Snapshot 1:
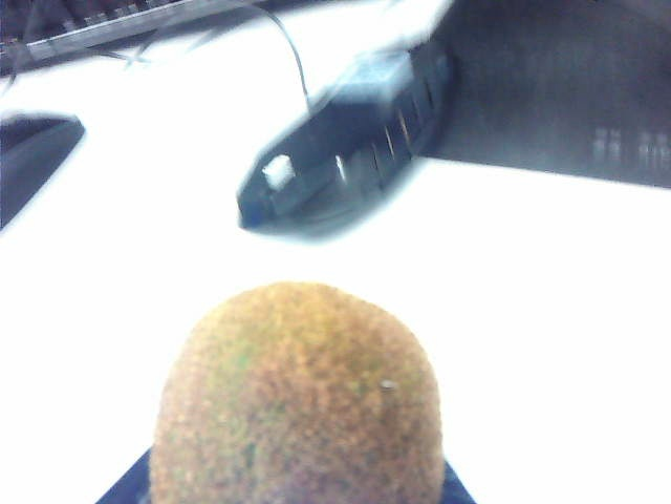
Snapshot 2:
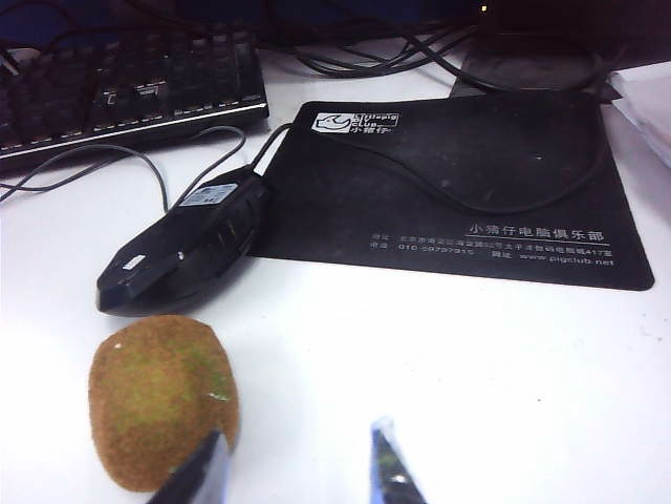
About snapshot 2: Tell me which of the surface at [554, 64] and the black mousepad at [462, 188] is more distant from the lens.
The surface at [554, 64]
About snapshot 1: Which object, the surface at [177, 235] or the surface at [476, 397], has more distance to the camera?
The surface at [177, 235]
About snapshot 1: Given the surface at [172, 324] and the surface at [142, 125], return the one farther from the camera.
The surface at [142, 125]
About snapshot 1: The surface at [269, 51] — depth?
About 30.0 cm
